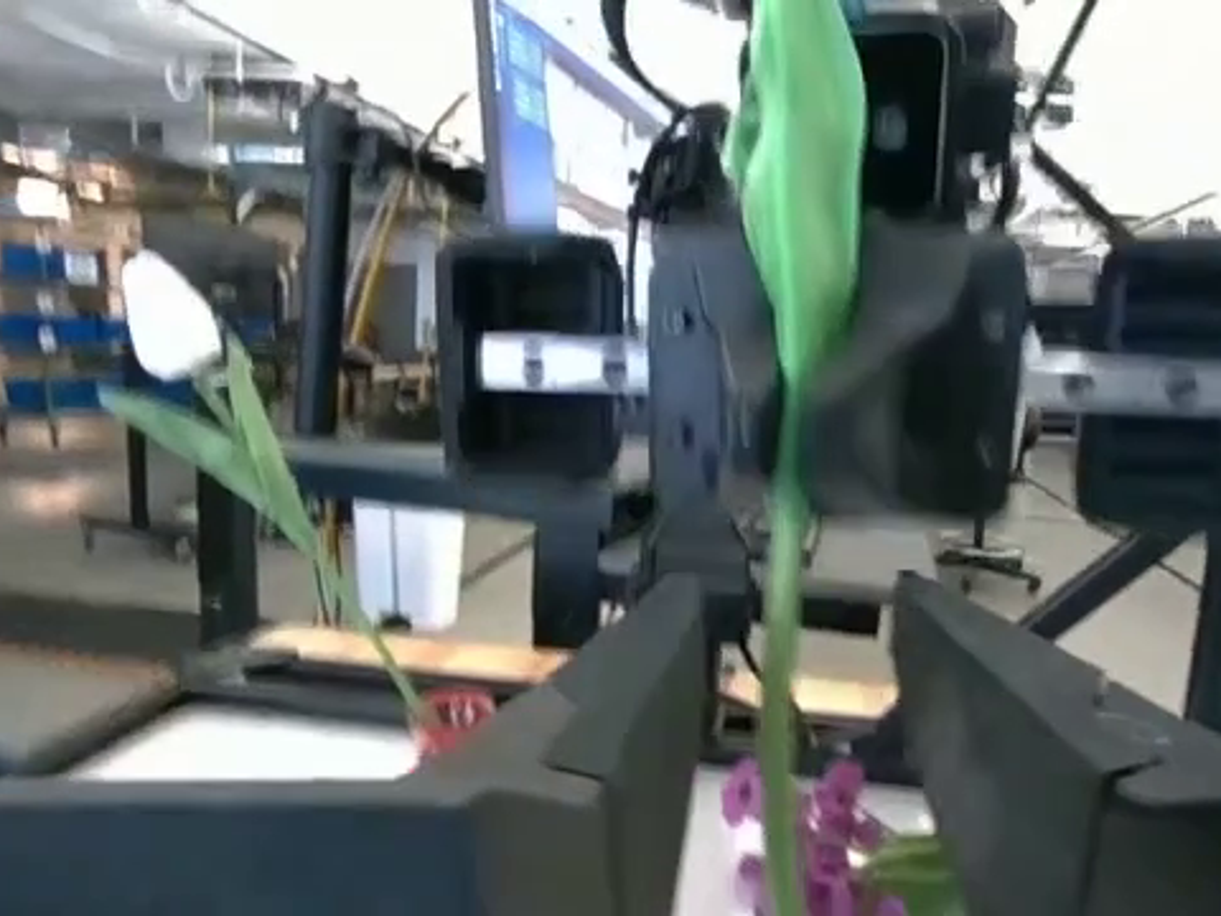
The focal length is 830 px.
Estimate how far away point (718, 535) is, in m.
0.556
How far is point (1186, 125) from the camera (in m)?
3.847
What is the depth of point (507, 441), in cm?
20.4
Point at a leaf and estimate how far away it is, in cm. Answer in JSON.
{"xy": [192, 436], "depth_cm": 35.2}
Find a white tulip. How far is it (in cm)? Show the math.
Pixel: (174, 329)
Endpoints: (131, 331), (202, 296)
Apparent size = √((202 − 131)² + (331 − 296)²) = 79 px
Real size ≈ 3.4 cm
Depth = focal length × real size / apparent size = 830 × 3.4 / 79 = 35.7 cm
